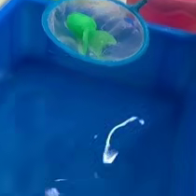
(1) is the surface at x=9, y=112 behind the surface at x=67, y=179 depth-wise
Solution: yes
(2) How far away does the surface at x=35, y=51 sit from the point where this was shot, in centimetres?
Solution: 37.2 cm
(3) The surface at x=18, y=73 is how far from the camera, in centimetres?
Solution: 36.4 cm
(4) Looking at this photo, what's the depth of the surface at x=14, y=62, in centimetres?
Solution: 36.2 cm
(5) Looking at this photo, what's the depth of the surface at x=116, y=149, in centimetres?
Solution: 30.4 cm
